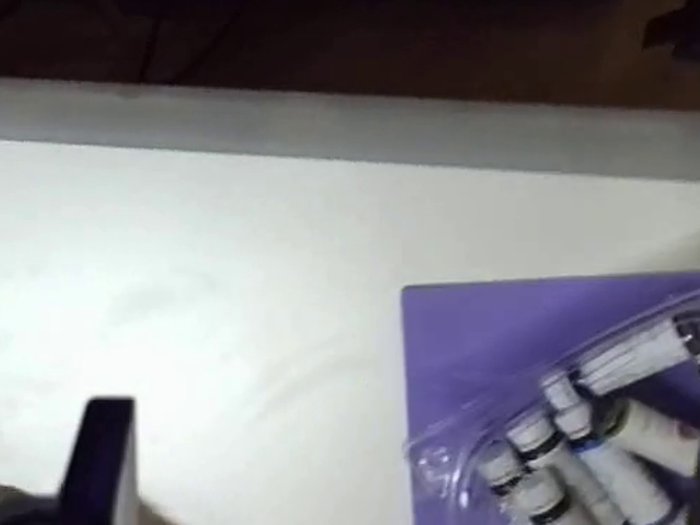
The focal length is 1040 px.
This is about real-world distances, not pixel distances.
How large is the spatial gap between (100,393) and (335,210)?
17.7cm

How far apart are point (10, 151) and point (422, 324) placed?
0.252 metres

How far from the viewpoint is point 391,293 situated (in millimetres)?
578

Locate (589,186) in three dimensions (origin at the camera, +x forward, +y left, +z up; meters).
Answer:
(0.561, -0.122, 0.039)

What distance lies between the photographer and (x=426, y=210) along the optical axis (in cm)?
56.9

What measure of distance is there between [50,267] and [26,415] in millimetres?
93

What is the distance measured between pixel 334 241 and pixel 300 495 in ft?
0.497

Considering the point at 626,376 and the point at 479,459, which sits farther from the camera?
the point at 479,459

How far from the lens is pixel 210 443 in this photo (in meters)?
0.602

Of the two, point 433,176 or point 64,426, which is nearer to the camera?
point 433,176

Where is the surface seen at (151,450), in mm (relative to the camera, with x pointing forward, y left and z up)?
(605, 118, -112)

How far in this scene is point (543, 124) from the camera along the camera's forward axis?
560mm

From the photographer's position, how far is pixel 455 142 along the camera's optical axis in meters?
0.564

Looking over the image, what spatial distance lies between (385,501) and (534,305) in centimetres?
14.1

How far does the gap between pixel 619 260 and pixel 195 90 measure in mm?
244

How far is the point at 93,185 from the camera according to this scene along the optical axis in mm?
580

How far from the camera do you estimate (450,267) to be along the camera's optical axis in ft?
1.880

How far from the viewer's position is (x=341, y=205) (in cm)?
57.2

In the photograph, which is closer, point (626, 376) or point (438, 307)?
point (626, 376)

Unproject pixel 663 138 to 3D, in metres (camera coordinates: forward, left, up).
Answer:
(0.557, -0.157, 0.062)

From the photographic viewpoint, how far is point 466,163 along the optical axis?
564 mm
